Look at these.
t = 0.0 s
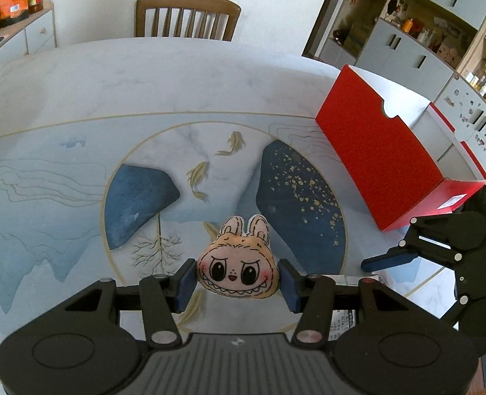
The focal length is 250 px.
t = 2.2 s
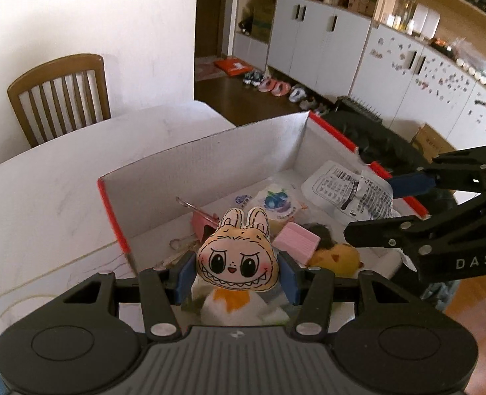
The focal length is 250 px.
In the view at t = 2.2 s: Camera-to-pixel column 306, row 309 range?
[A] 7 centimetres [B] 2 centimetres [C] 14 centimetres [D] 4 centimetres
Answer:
A
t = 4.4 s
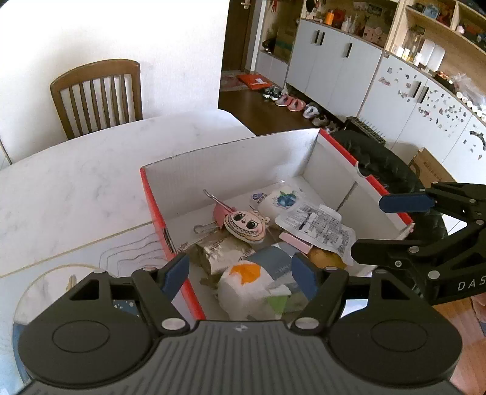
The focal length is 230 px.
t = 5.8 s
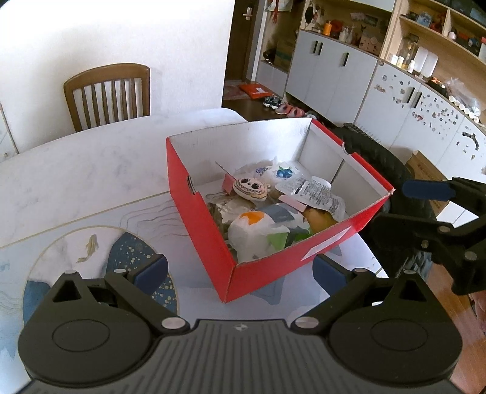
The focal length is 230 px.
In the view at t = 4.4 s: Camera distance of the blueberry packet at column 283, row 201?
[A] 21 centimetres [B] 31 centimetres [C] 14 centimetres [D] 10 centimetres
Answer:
B
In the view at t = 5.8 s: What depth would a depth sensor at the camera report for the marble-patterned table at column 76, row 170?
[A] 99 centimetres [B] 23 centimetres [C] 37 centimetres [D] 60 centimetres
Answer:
C
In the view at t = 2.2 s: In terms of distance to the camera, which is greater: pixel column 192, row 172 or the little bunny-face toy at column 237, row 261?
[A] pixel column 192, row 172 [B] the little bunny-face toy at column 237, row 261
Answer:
A
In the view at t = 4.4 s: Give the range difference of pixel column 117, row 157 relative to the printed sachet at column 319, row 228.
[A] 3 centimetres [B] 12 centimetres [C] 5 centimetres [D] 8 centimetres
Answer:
B
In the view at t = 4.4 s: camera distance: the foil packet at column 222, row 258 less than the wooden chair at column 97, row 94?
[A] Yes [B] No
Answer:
A
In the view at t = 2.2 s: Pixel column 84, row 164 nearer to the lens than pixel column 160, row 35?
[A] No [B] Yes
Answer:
B
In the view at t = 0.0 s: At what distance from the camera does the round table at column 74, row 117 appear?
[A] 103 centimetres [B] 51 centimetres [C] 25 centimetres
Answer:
C
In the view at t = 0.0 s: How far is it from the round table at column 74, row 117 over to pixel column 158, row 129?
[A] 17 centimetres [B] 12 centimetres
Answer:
B
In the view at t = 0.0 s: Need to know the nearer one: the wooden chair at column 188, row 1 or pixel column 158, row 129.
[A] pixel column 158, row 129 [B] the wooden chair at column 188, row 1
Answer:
A
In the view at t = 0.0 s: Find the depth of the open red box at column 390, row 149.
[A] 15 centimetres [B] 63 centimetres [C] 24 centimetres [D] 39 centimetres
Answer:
C
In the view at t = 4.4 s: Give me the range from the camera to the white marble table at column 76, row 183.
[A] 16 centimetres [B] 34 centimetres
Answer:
B
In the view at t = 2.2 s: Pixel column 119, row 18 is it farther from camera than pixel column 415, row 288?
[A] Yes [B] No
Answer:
A
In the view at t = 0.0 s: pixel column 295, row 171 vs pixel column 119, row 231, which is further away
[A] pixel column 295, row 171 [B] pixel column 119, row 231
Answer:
A
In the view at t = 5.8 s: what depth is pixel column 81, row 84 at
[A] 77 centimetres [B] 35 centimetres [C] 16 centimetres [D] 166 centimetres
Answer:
A
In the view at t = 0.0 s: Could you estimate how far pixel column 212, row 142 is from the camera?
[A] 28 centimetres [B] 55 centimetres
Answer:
A
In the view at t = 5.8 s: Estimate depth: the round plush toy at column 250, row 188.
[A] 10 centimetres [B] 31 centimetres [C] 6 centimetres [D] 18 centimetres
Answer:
B
